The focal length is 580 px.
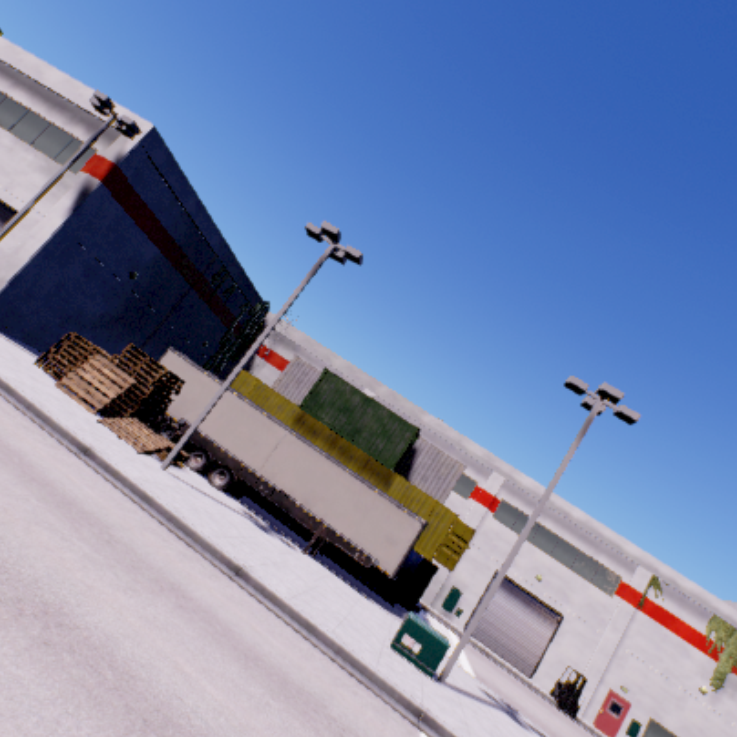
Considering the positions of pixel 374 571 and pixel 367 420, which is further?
pixel 367 420

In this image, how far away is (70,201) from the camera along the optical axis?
2459 centimetres

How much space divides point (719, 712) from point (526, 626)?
12.2 metres

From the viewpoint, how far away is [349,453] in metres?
32.3

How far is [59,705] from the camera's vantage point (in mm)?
5507

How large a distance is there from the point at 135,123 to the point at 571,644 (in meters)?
38.9

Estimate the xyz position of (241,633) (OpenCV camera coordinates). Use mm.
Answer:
(-2225, 4655, 10601)

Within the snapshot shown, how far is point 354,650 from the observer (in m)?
13.8

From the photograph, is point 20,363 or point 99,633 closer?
point 99,633

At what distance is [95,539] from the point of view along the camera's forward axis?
10115mm

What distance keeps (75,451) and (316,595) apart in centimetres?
756

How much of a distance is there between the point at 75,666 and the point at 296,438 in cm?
2173

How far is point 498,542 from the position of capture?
4060 cm

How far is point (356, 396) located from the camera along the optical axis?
3287cm

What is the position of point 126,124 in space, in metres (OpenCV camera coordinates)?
(-9.90, -10.02, 23.48)

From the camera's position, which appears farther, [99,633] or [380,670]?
[380,670]

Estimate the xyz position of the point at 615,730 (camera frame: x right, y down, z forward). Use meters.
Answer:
(15.24, 22.17, 37.15)

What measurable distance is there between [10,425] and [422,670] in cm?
1231

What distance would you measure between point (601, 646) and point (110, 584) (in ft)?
124

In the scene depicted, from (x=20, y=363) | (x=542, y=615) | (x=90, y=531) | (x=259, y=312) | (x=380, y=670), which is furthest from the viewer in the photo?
(x=259, y=312)

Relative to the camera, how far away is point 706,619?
3837 cm

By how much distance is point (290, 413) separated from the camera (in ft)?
109

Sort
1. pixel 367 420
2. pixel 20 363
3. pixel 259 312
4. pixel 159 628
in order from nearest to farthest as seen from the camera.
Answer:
1. pixel 159 628
2. pixel 20 363
3. pixel 367 420
4. pixel 259 312
